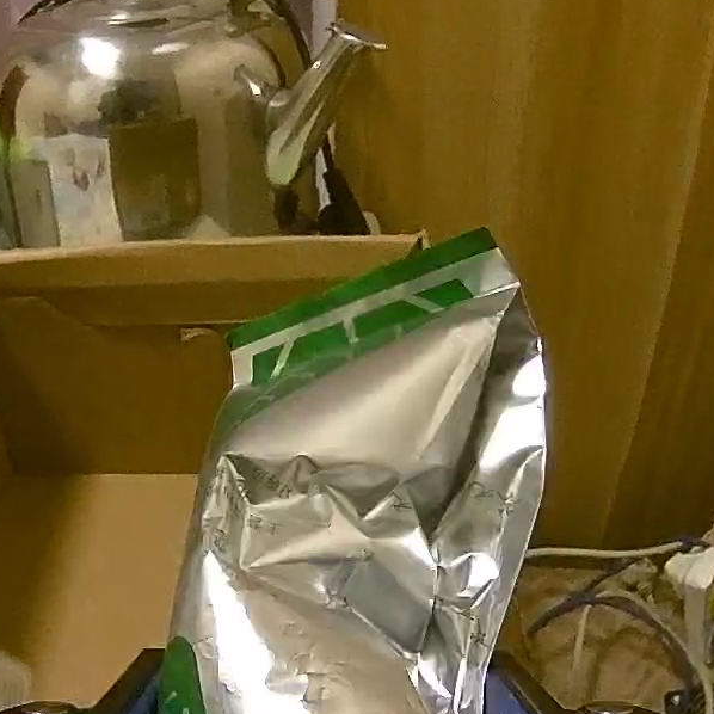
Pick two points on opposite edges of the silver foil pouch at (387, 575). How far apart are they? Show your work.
Actual size ≈ 4.7 cm
Opposite edges: (187, 553), (511, 589)
Size in pixels = √((511 - 187)² + (589 - 553)²) = 326 px
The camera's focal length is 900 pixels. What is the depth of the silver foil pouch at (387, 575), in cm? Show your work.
Distance from the camera = focal length · actual size / size in pixels = 900 · 4.7 / 326 = 13.0 cm
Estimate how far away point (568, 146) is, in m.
0.672
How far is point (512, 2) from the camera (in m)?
0.598
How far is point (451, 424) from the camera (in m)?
0.139
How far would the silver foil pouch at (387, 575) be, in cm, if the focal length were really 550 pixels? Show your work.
Distance from the camera = focal length · actual size / size in pixels = 550 · 4.7 / 326 = 7.9 cm
